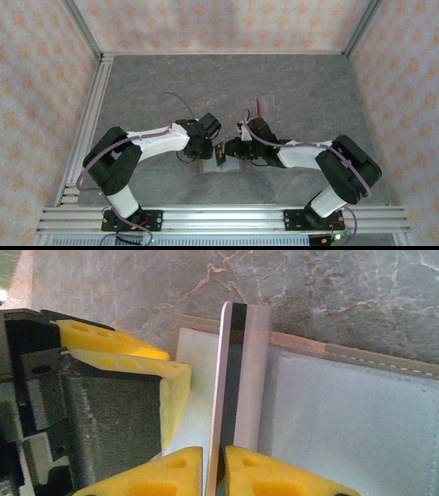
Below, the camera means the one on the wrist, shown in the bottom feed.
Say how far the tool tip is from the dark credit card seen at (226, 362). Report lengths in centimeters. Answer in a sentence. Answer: Measured at the fingertips, my distance to the dark credit card seen at (226, 362) is 3.0 cm.
